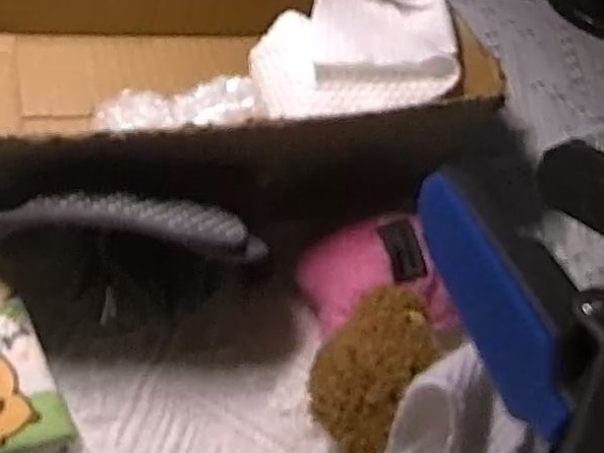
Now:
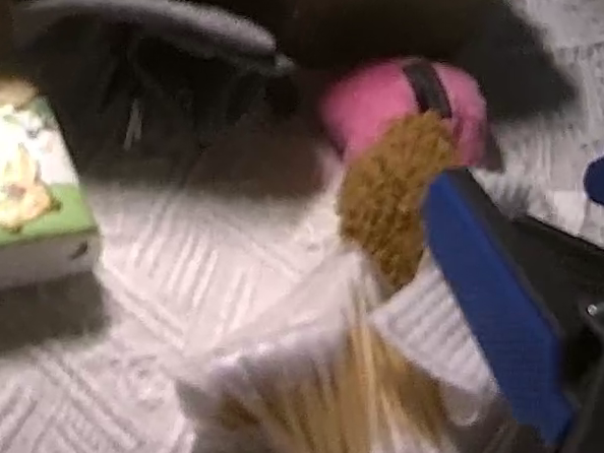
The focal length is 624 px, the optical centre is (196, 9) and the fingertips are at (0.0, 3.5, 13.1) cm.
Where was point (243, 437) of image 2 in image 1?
out of view
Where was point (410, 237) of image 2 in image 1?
[376, 422]
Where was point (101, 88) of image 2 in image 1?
[74, 281]
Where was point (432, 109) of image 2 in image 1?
[407, 276]
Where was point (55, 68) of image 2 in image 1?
[27, 263]
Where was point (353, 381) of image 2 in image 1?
out of view
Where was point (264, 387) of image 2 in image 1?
out of view
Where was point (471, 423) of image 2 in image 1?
out of view
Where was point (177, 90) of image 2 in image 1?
[149, 282]
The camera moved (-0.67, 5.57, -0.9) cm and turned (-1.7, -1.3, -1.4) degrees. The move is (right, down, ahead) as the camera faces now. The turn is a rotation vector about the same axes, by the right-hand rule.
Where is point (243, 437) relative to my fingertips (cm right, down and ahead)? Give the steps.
Match in image 1: out of view, so can't triangulate
Estimated depth ≈ 12.3 cm
Right of the camera ≈ 1.1 cm
Down from the camera ≈ 10.2 cm
Offset = (right, down, depth) - fingertips = (1.1, 10.2, 12.3) - (0.0, 3.5, 13.1) = (1.1, 6.7, -0.8) cm
Would the fingertips close on that exact spot? no
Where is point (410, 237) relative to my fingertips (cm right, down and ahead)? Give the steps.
Match in image 1: (376, 422)
Lens distortion: too large to triangulate
Estimated depth ≈ 16.1 cm
Right of the camera ≈ 6.0 cm
Down from the camera ≈ 6.5 cm
Offset = (right, down, depth) - fingertips = (6.0, 6.5, 16.1) - (0.0, 3.5, 13.1) = (6.0, 3.0, 3.0) cm
Would the fingertips close on that exact spot? no
